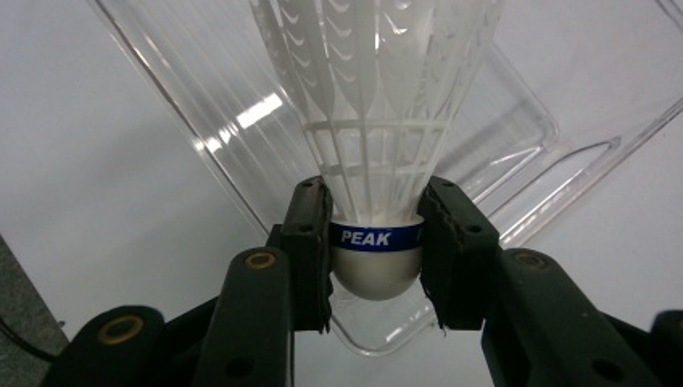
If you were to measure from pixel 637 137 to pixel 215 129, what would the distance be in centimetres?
23.4

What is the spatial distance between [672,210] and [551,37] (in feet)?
0.392

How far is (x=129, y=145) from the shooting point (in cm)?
17.2

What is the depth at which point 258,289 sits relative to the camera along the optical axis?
6.3 centimetres

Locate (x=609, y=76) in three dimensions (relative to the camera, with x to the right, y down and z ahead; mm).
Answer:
(155, -68, 201)

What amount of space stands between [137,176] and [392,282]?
0.482 feet

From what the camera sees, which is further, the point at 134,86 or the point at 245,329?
the point at 134,86

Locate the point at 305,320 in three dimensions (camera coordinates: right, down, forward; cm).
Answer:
(-0.8, 2.8, 7.7)

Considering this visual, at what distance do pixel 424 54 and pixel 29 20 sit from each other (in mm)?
211

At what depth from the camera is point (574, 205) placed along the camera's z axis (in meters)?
0.191

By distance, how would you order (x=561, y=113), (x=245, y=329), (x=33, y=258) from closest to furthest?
(x=245, y=329) < (x=33, y=258) < (x=561, y=113)

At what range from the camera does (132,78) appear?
0.175 metres

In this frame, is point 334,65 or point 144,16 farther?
point 144,16

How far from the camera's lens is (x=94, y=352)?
0.053 m

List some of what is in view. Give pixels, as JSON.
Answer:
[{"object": "clear rectangular plastic tray", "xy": [522, 152]}]

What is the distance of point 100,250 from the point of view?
167 millimetres

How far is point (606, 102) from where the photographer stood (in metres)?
0.199

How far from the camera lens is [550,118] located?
0.194 m
